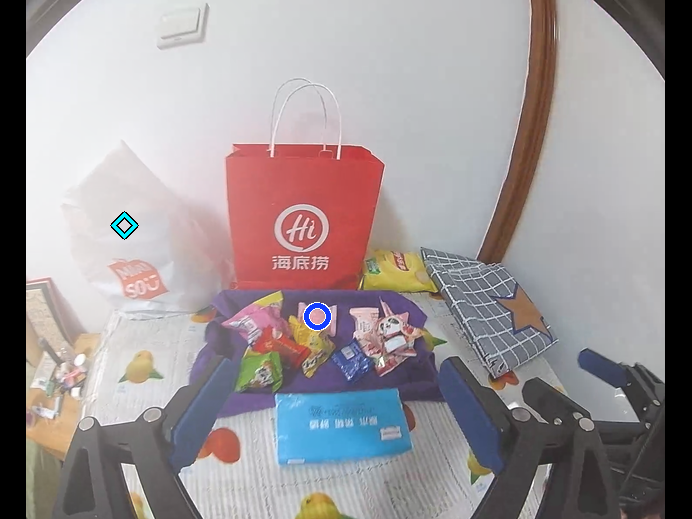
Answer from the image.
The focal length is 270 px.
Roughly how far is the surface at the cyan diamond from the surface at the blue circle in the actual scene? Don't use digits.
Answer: Thirty-three centimetres.
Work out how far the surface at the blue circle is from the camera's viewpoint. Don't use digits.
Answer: Forty-three centimetres.
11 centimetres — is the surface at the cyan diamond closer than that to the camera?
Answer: No.
